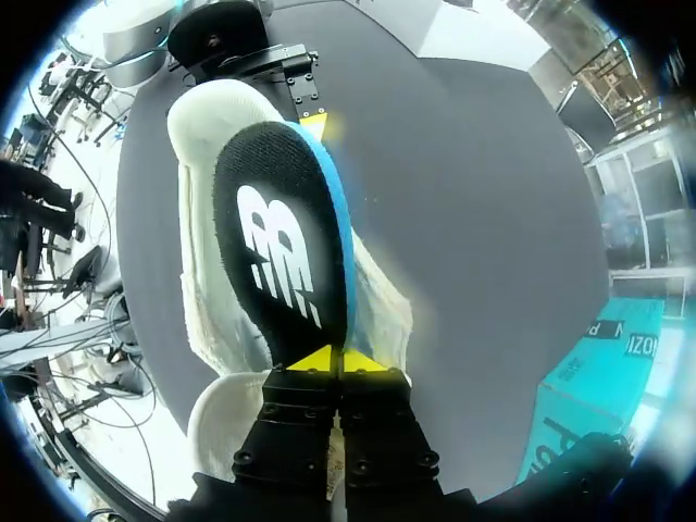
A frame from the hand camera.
At what distance from the camera does the spot at pixel (481, 122) appear? Give it in inches. Digits only.
7.4

depth from camera for the spot at pixel (433, 140)
Give it in inches. Digits only.
7.2

Need depth of the spot at pixel (459, 141) from the camera. Give it in inches. Digits only.
7.2

is the spot at pixel (181, 328) closer than 11 in to the camera
(yes/no)
Yes

Where along the depth axis is the spot at pixel (446, 161), counting from the camera? Give it in inches. Digits only.
7.2

what is distance of the spot at pixel (530, 196) to the camera
Give it in inches. Digits only.
7.3

